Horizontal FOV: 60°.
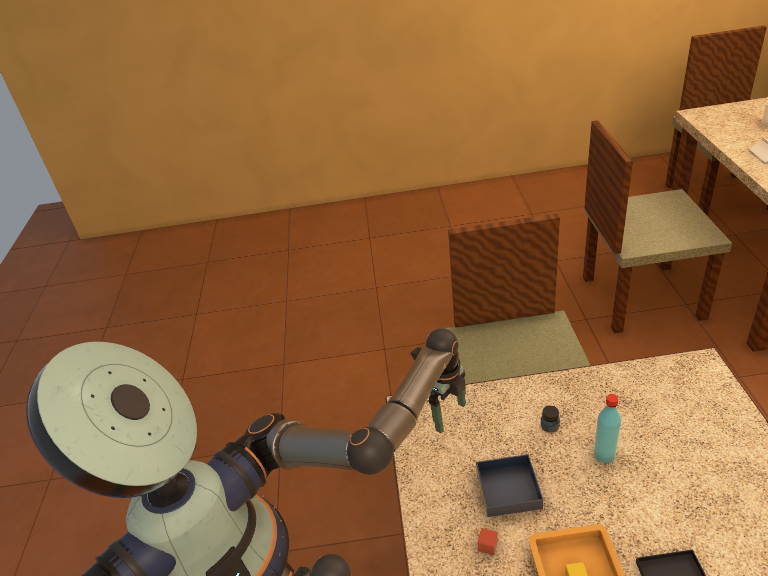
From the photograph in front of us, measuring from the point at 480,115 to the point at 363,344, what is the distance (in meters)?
1.762

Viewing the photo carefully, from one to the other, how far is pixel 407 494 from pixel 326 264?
2284mm

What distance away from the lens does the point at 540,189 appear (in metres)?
4.237

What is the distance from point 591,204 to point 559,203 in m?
1.016

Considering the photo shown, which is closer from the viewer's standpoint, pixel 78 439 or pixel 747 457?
pixel 78 439

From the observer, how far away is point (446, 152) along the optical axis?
4271 mm

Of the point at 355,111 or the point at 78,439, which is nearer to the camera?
the point at 78,439

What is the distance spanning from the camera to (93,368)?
1.102 m

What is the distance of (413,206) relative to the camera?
167.47 inches

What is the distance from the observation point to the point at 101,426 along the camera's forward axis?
103.7 cm

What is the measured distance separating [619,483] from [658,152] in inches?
131.04

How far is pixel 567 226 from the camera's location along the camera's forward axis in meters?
3.876

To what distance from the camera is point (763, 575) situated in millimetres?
1444

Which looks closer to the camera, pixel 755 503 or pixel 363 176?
pixel 755 503

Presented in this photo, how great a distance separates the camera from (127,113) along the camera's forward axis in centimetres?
392.5

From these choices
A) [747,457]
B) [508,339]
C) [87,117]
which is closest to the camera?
[747,457]

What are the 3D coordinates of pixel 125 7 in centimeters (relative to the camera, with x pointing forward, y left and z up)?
(357.2, 140.2, 152.1)

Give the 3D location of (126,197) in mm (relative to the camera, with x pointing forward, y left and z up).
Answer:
(4258, 1665, 585)

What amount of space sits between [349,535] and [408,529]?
35.82 inches

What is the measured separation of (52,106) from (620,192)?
10.516 feet

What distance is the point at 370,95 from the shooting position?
399.4cm

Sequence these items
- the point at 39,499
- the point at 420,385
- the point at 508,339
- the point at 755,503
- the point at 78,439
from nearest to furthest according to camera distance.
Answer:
1. the point at 78,439
2. the point at 420,385
3. the point at 755,503
4. the point at 508,339
5. the point at 39,499

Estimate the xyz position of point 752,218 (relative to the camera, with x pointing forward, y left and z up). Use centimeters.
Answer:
(372.7, -208.5, 39.3)
